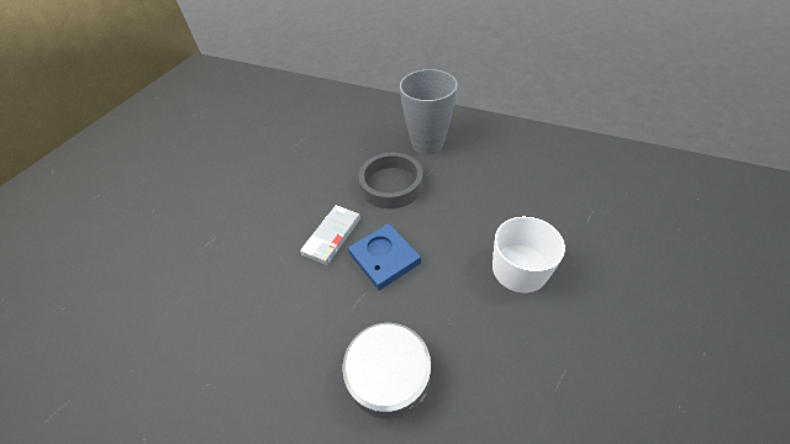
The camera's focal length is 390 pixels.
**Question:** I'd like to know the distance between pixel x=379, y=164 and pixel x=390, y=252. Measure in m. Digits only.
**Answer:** 0.164

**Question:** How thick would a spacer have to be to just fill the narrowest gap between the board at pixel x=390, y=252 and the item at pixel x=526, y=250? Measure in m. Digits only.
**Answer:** 0.085

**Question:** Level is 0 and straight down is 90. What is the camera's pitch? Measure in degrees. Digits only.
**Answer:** 50

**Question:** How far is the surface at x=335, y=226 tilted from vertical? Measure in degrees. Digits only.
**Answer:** 90

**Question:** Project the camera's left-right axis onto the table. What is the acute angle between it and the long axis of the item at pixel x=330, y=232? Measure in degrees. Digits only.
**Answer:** 63

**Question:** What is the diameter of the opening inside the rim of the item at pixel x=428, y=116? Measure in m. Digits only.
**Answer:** 0.076

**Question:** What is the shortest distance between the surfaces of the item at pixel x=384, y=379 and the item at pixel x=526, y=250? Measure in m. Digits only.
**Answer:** 0.120

